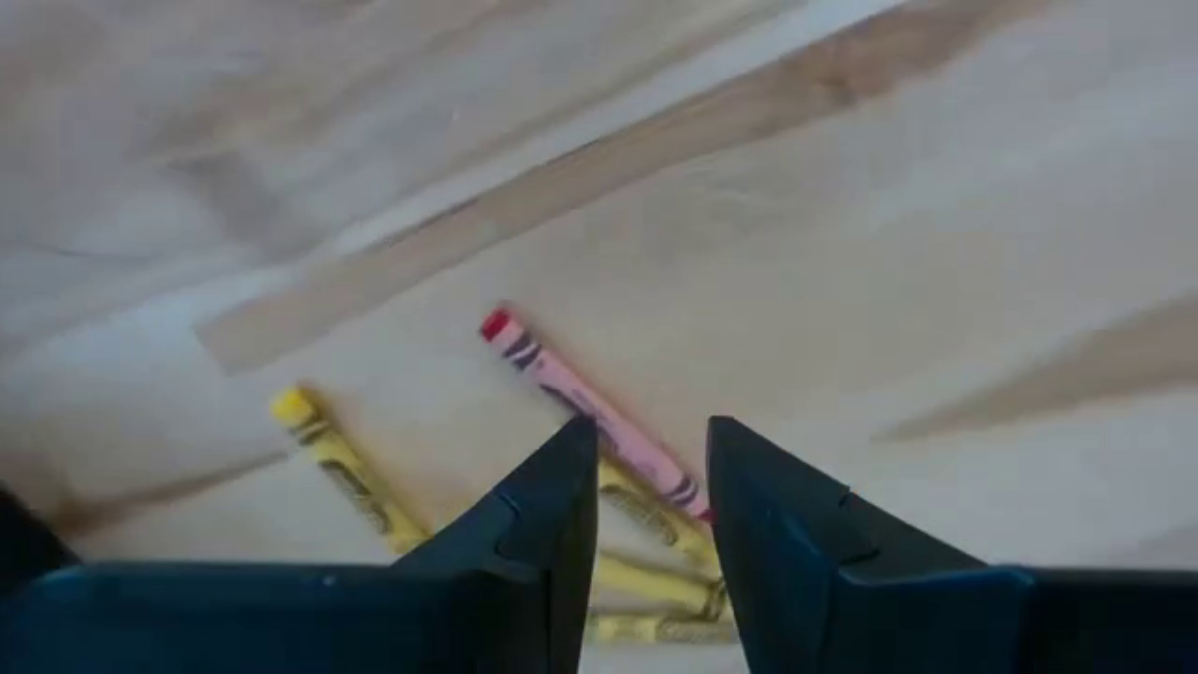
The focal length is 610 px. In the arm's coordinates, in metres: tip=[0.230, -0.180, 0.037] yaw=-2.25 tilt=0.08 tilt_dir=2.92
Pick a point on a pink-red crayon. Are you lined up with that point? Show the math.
Pink-red crayon: at (581, 403)
Spot straight below the gripper: (636, 336)
Offset right in the picture ≈ -0.014 m
Offset up in the picture ≈ -0.019 m
Picture right, in the arm's axes = (cos(yaw), sin(yaw)) = (cos(-2.25), sin(-2.25)) = (-0.628, -0.778)
Picture up, in the arm's axes = (-sin(yaw), cos(yaw)) = (0.778, -0.628)
Move = offset right · picture right + offset up · picture up = -0.014 · (-0.628, -0.778) + (-0.019) · (0.778, -0.628) = (-0.006, 0.023) m
Goal = tip + move = (0.230, -0.180) + (-0.006, 0.023) = (0.224, -0.157) m
Length of the move = √((-0.006)² + 0.023²) = 0.024 m
Lined up (within 0.02 m)? 0.024 ≥ 0.02, so no
